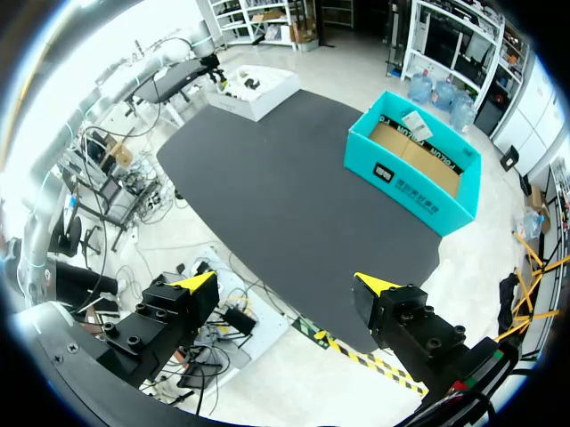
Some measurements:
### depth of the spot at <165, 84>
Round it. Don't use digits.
one hundred twenty-six centimetres

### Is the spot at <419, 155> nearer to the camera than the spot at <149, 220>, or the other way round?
the spot at <419, 155>

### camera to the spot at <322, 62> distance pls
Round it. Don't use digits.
two hundred twenty-eight centimetres

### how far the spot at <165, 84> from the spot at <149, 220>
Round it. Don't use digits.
one hundred forty centimetres

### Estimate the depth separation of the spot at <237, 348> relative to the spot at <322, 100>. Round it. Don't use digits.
thirteen centimetres

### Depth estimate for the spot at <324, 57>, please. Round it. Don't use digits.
two hundred thirty-seven centimetres

